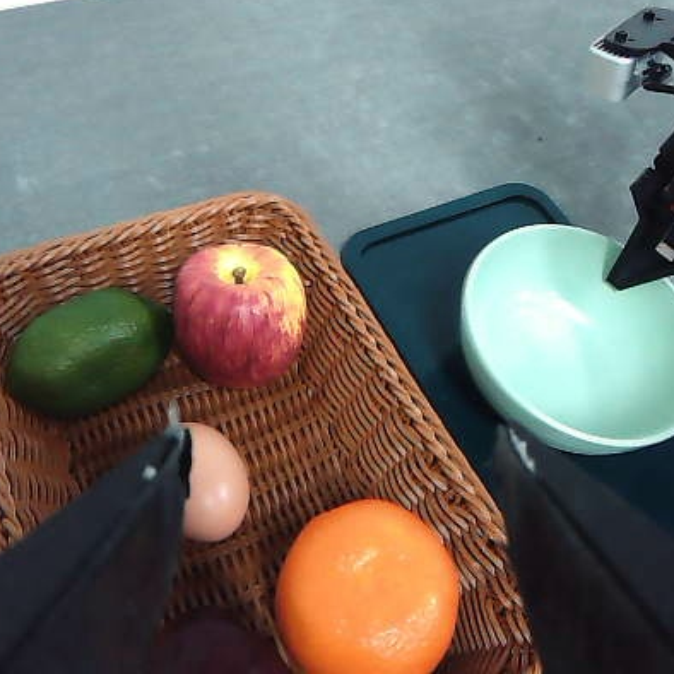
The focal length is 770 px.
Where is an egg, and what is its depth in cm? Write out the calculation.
Location: (216, 503)
Edges: (215, 541), (217, 432)
Size in the image = √((217 - 215)² + (541 - 432)²) = 109 px
True size ≈ 5.0 cm
Distance from the camera = focal length · true size / size in the image = 770 · 5.0 / 109 = 35.3 cm
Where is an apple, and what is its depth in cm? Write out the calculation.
Location: (238, 305)
Edges: (239, 243), (239, 387)
Size in the image = 387 - 243 = 144 px
True size ≈ 7.6 cm
Distance from the camera = focal length · true size / size in the image = 770 · 7.6 / 144 = 40.6 cm
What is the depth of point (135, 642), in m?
0.101
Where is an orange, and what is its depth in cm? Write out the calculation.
Location: (368, 579)
Edges: (277, 586), (457, 586)
Size in the image = 457 - 277 = 180 px
True size ≈ 7.5 cm
Distance from the camera = focal length · true size / size in the image = 770 · 7.5 / 180 = 32.1 cm
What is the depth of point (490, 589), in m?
0.339
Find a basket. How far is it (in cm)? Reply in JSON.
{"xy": [346, 430], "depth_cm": 41.4}
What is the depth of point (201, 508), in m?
0.354
